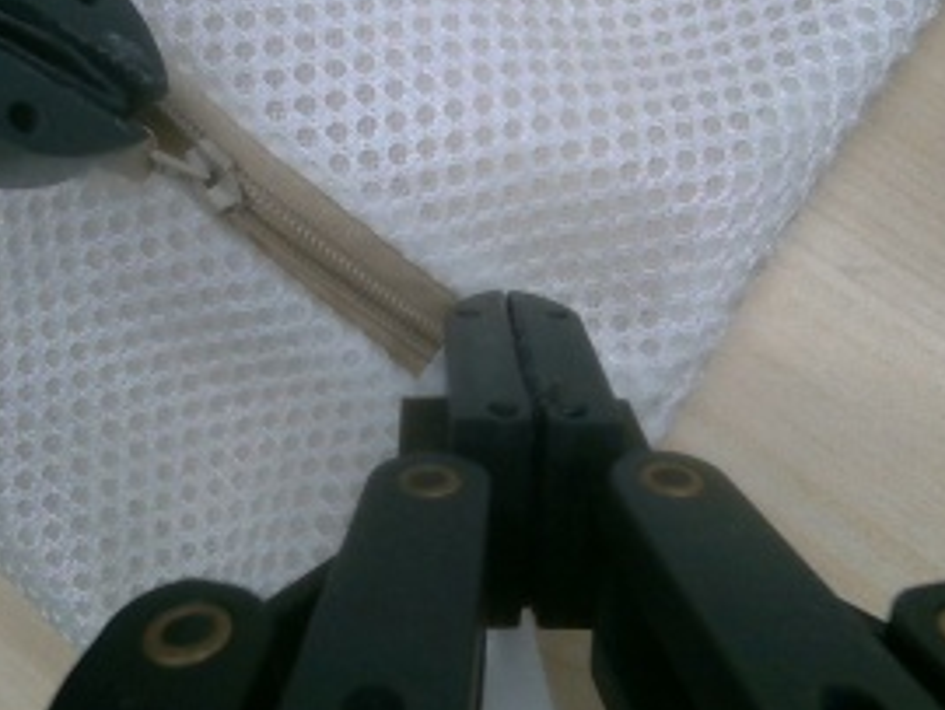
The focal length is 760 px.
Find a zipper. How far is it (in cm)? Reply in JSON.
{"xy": [208, 155], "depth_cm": 11.1}
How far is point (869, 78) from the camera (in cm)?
10.7
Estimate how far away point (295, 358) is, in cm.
11.1
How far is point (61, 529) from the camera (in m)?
0.113
